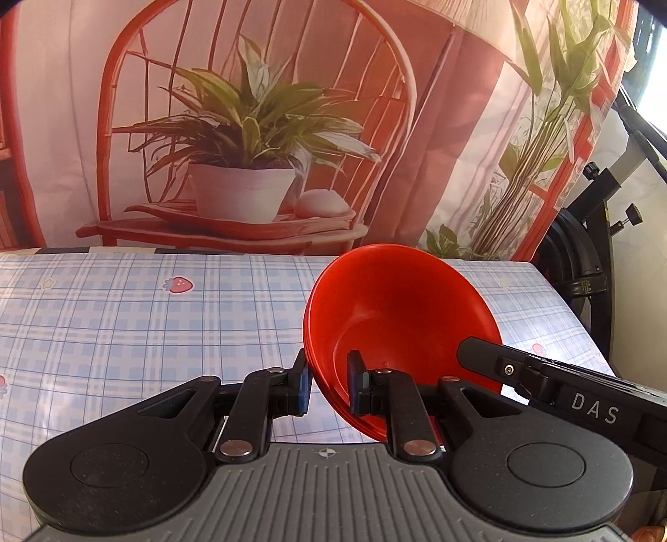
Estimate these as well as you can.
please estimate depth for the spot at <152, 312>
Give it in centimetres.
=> 26.2 cm.
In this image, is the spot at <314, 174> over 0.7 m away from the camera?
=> No.
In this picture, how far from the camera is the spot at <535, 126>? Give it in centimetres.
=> 41.9 cm.
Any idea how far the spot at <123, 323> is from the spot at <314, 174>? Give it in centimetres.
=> 30.8 cm.
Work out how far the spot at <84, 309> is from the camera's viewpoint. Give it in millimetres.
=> 238 mm.
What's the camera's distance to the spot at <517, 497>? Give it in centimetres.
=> 3.9 cm.
